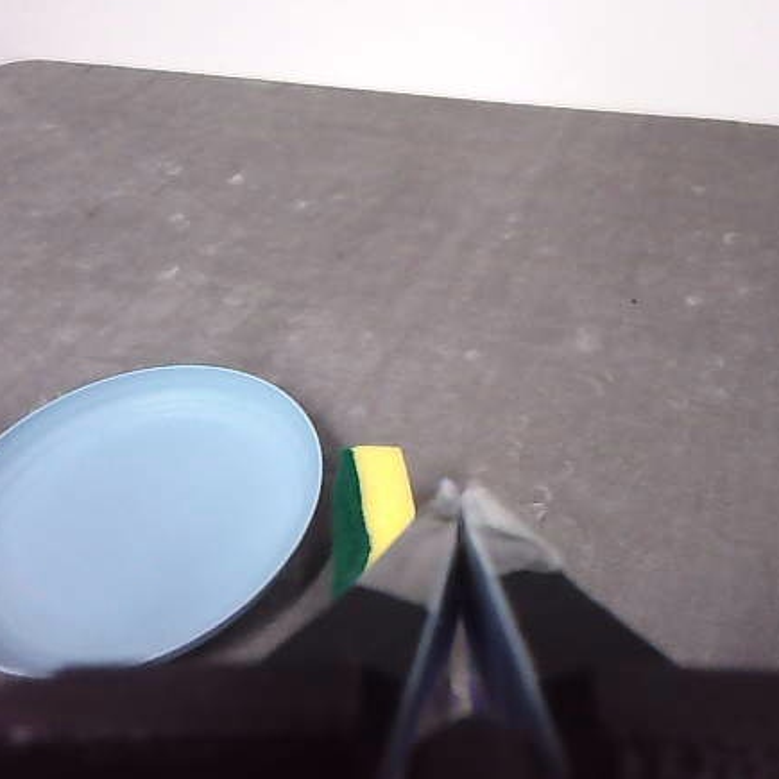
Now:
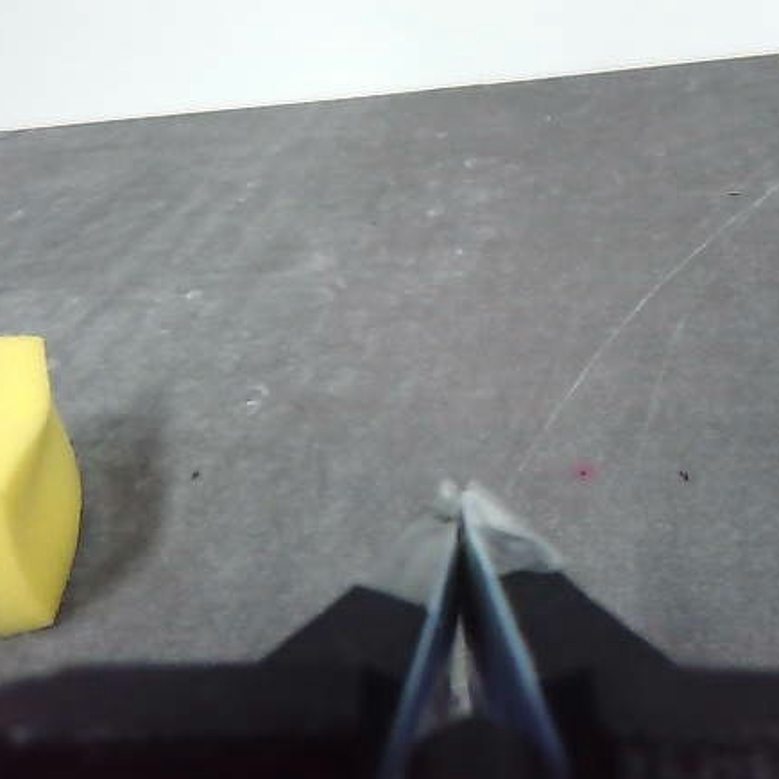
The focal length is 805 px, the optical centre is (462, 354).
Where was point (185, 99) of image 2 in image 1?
[442, 83]
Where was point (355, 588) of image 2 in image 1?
on the gripper
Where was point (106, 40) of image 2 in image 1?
[381, 17]
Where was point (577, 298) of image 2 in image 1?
out of view
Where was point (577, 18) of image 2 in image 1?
out of view
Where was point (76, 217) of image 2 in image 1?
[354, 223]
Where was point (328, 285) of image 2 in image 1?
[596, 375]
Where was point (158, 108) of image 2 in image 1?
[414, 86]
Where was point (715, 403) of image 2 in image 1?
out of view
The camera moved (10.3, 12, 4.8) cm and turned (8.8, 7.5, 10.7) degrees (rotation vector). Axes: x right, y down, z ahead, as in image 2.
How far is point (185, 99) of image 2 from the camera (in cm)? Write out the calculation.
Same point in image 1: (442, 83)
Lens distortion: small
Without the rotation = (442, 83) rotated by (-8.8, -7.5, -10.7) degrees = (301, 229)
Shift in y = 229 − 99 = 130 px
Pixels from centre = 229 − 354 = -125 px
Depth = (focal length × move down − pixels from centre × move ahead) / shift = (805 × 12 − (-125) × 4.8) / 130 = (9660 − (-600)) / 130 = 10260 / 130 = 78.9 cm
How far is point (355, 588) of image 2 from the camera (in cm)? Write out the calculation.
Same point in image 1: it moves with the camera, so can't triangulate
Estimated depth ≈ 9.4 cm
